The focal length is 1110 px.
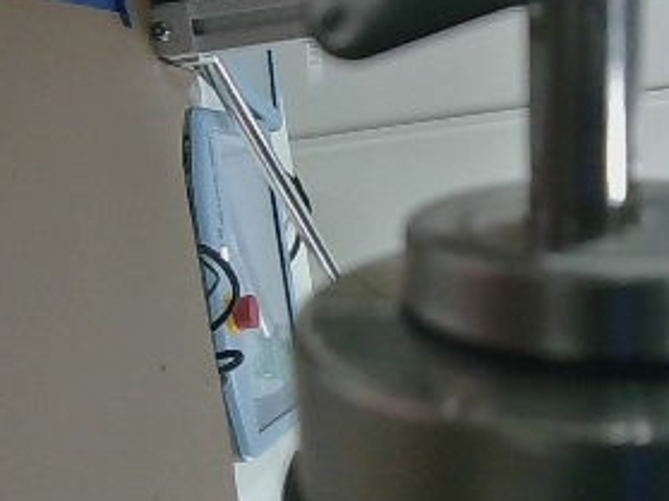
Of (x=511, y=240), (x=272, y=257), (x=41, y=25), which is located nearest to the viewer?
(x=511, y=240)

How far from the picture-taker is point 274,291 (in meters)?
1.08

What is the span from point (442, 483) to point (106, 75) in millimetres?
409

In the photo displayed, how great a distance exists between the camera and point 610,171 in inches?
8.30

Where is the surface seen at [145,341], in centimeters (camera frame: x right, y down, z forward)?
(-9.2, 4.5, 56.0)

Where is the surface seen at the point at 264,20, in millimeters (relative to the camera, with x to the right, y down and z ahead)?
(-36, -122, 594)

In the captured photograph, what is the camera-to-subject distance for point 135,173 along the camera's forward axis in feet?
1.88

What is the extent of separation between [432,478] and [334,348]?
0.04 meters

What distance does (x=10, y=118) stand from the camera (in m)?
0.46

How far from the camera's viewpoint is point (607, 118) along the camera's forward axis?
0.21 meters

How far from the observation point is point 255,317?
93.1 cm

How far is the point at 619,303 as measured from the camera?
186 millimetres

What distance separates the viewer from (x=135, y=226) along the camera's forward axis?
0.56m

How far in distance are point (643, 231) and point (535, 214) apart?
0.02m

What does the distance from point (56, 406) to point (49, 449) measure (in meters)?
0.02

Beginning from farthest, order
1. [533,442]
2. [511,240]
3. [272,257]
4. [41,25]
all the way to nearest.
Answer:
1. [272,257]
2. [41,25]
3. [511,240]
4. [533,442]

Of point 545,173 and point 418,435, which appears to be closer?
point 418,435

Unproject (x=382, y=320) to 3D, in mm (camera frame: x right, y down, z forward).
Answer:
(10, 14, 222)

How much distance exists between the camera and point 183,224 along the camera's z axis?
635mm

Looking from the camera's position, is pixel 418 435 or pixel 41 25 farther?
pixel 41 25

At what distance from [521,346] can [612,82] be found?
0.06m

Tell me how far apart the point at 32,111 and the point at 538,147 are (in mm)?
310
